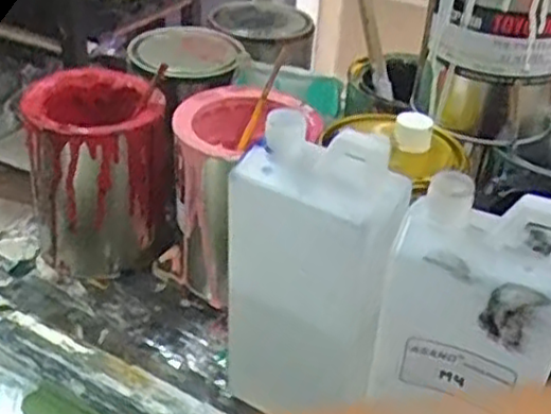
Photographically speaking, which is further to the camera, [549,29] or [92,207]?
[92,207]

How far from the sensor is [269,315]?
47.0 cm

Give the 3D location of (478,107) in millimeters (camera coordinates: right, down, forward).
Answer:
(149, -73, 549)

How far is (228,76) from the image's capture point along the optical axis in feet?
2.15

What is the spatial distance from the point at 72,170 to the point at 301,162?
0.23 metres

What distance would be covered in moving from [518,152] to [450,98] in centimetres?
6.6

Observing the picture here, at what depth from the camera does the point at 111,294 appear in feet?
2.03

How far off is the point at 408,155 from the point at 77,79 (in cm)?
29.2

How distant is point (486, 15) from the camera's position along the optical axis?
501mm

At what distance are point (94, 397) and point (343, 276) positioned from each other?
0.19 m

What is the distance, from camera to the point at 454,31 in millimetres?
516

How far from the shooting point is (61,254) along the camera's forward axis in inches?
25.23

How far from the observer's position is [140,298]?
0.62m

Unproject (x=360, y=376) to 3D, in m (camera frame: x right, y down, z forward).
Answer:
(0.051, 0.102, 0.451)

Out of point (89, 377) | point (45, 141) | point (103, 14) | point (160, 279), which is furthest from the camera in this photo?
point (103, 14)

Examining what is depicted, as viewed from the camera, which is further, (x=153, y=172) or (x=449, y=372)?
(x=153, y=172)

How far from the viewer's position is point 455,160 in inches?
20.98

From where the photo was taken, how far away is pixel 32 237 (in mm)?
677

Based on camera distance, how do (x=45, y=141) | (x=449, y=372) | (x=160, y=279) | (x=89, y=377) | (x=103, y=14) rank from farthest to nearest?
(x=103, y=14) → (x=160, y=279) → (x=45, y=141) → (x=89, y=377) → (x=449, y=372)

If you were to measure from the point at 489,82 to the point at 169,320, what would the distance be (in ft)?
1.00

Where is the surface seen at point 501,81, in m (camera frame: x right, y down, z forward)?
(0.158, -0.088, 0.522)

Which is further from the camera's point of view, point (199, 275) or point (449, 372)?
point (199, 275)

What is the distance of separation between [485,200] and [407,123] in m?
0.07
